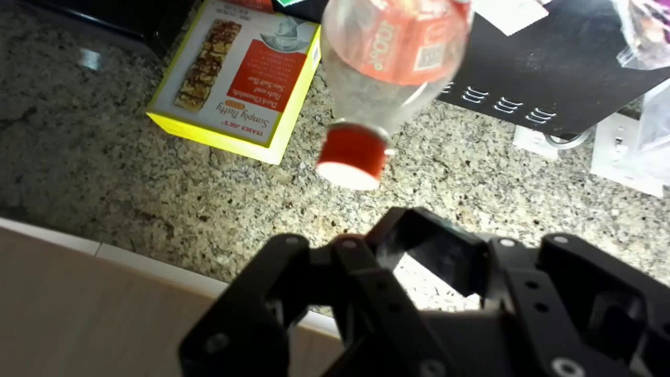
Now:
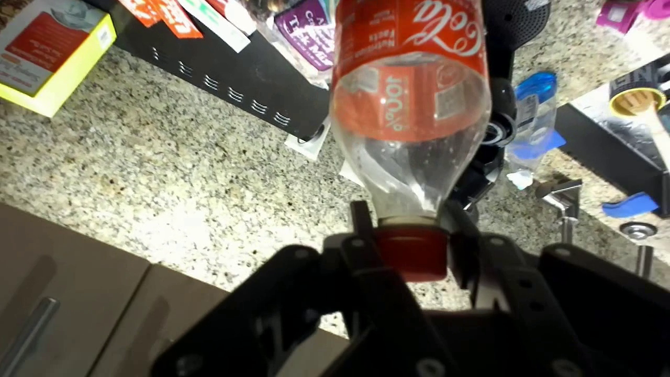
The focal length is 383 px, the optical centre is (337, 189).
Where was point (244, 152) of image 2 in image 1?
[467, 163]
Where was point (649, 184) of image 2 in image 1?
out of view
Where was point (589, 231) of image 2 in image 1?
out of view
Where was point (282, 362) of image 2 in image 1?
on the gripper
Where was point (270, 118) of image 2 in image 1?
[519, 117]
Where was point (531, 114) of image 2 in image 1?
out of view
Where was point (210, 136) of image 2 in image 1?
[425, 151]
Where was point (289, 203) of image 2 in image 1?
[535, 221]
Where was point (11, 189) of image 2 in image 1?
[240, 248]
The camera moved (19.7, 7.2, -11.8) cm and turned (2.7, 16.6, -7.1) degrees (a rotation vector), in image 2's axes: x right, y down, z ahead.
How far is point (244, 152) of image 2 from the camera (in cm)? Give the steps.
In image 1: (467, 163)
Lens distortion: small
Corrected for the turn = (467, 163) rotated by (-2.7, -16.6, 7.1) degrees = (352, 191)
Parallax in x = 352 - 244 = 108 px
Pixels from centre = 352 - 337 = 15 px
Depth = (focal length · move right - pixels from centre · move ahead) / parallax = (383 · 19.7 - 15 · (-11.8)) / 108 = (7545.1 - (-177)) / 108 = 7722.1 / 108 = 71.5 cm
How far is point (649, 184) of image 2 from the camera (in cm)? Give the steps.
In image 1: out of view, so can't triangulate
Depth by eye ≈ 96.2 cm
